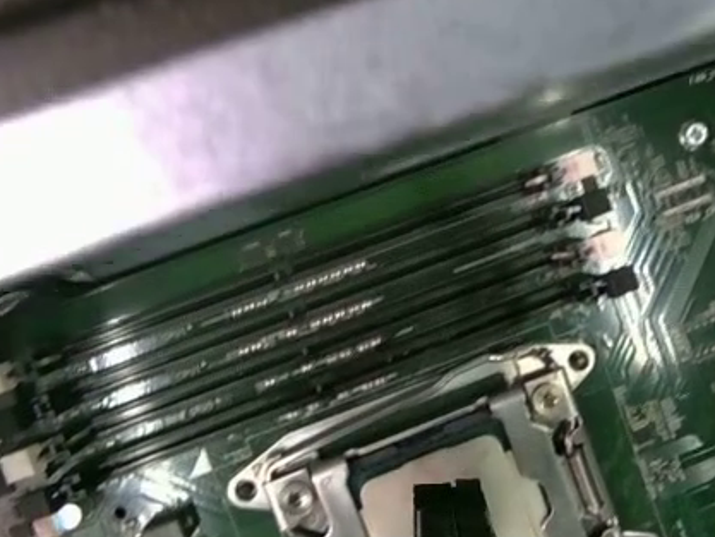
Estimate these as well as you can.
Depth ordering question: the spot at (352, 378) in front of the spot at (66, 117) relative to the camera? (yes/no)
no
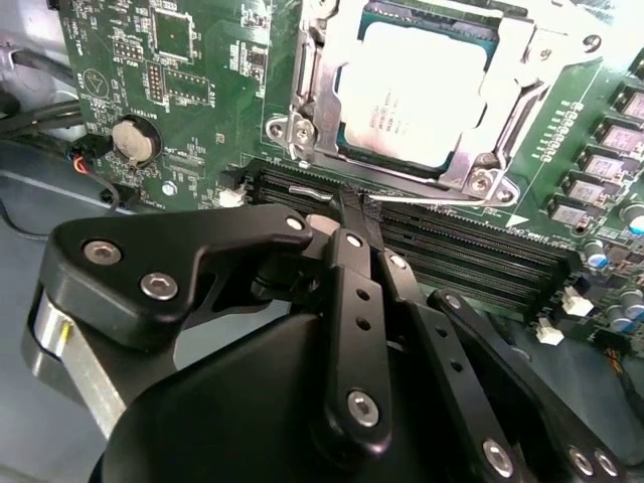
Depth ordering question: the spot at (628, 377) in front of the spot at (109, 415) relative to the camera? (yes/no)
no
